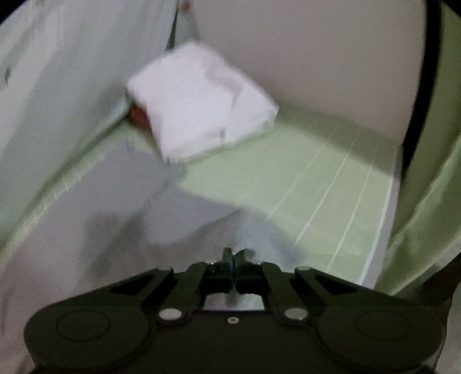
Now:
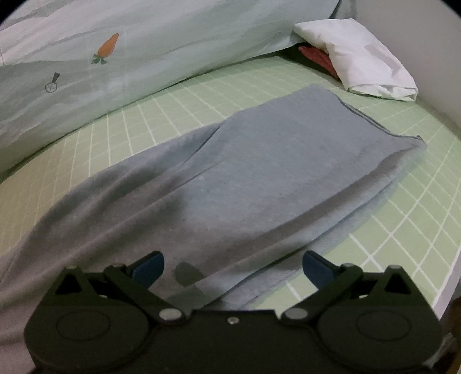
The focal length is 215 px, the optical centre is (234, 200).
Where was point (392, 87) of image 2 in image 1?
[223, 130]
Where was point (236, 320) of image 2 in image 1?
on the gripper
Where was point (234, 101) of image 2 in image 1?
[51, 236]
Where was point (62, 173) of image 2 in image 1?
out of view
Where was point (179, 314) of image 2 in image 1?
on the gripper
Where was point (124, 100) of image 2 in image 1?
out of view
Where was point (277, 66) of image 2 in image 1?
[109, 146]
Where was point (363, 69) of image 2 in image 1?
[178, 123]
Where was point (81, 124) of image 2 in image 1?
out of view
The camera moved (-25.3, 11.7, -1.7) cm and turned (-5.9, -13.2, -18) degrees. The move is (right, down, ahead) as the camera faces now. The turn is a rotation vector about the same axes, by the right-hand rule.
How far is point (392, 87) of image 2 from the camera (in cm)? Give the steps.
In image 1: (223, 130)
Lens distortion: too large to triangulate
Depth by eye ≈ 33.1 cm
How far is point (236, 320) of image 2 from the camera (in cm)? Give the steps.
In image 1: it moves with the camera, so can't triangulate
Depth by eye ≈ 5.4 cm
